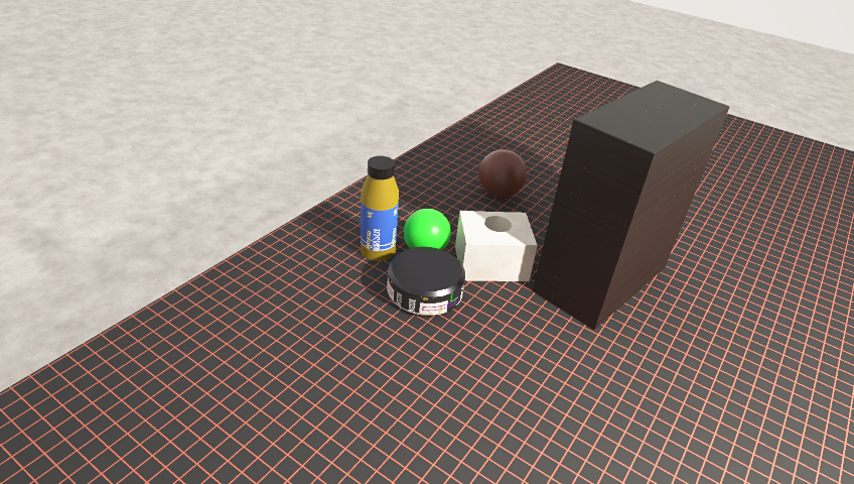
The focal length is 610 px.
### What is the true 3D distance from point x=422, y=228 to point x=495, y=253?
9 centimeters.

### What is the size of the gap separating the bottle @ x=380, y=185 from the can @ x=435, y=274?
3 centimeters.

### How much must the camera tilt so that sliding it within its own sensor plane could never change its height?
53°.

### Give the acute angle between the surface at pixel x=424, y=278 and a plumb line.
90°.

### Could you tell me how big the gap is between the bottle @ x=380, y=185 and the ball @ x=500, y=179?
16 centimeters.

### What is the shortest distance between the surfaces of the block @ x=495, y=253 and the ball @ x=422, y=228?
1 centimeter.

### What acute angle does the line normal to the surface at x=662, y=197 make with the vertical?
90°.

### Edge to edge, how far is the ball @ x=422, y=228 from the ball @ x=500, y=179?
12 centimeters.

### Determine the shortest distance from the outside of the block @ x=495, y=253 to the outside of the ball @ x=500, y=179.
9 centimeters.

